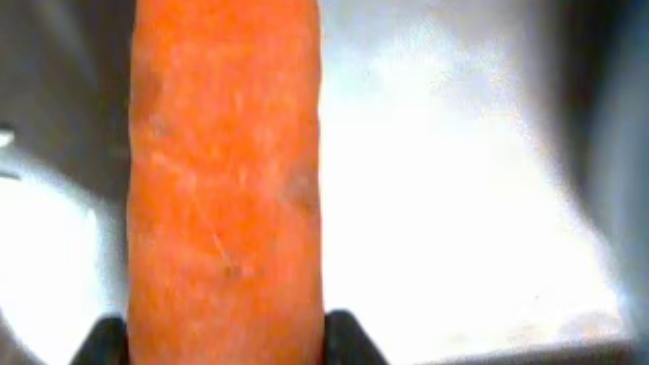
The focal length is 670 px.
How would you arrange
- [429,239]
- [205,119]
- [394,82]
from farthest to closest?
[429,239]
[394,82]
[205,119]

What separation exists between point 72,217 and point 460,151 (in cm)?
7.0

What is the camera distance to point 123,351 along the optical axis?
8.0 cm

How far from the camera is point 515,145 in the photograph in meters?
0.128

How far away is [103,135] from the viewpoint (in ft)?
0.337

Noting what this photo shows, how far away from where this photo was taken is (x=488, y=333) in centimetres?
15.7

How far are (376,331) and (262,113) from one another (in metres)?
0.085

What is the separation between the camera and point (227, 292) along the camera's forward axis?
0.075 metres

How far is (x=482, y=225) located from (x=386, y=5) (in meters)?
0.053

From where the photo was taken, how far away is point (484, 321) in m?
0.154

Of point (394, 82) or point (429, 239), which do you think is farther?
point (429, 239)

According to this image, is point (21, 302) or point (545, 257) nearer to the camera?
point (21, 302)

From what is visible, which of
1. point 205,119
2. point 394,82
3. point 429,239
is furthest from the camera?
point 429,239

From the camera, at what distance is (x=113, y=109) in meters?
0.101

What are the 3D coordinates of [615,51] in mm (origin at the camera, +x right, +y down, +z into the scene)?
(50, -23, 122)

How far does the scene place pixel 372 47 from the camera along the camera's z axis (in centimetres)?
10.8

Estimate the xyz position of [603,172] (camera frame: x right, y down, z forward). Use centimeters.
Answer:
(5.2, -0.2, 13.4)

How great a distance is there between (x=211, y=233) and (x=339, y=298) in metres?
0.068

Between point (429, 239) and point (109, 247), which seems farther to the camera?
point (429, 239)

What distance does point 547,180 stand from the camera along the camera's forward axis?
0.443 feet

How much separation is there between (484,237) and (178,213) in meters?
0.081

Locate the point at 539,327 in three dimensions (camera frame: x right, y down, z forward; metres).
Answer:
(0.047, 0.032, 0.161)

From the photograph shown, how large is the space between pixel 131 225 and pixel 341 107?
0.046 metres
